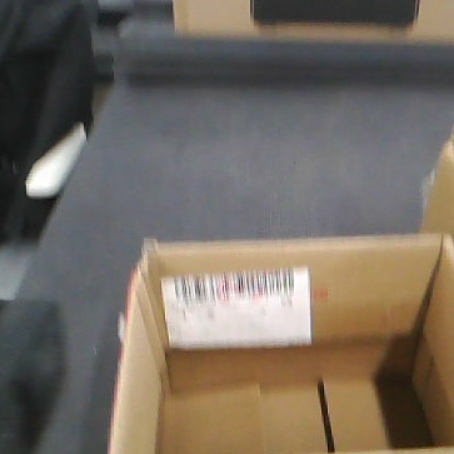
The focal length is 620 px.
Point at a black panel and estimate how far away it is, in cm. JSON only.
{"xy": [335, 3], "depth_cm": 88.0}
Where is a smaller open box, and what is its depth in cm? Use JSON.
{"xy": [288, 387], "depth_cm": 48.3}
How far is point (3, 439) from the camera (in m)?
0.083
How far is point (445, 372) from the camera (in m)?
0.418
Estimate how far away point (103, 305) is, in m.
0.582
